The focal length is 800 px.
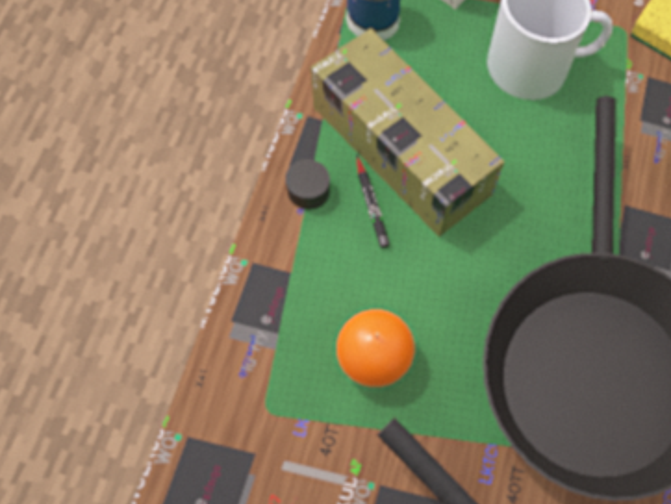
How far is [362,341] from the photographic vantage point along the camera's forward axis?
70.2cm

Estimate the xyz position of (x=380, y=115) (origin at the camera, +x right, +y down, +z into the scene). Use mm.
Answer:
(47, -132, 788)

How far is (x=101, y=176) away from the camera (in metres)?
1.820

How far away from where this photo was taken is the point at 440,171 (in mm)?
762

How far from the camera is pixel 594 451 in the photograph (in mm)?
712

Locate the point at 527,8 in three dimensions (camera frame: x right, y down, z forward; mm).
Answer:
(213, -269, 875)

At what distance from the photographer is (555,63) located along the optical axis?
2.701 feet

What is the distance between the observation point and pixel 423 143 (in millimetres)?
775

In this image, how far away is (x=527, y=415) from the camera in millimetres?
728

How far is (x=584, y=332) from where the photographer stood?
2.497 feet

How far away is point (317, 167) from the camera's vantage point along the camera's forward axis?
0.815 meters
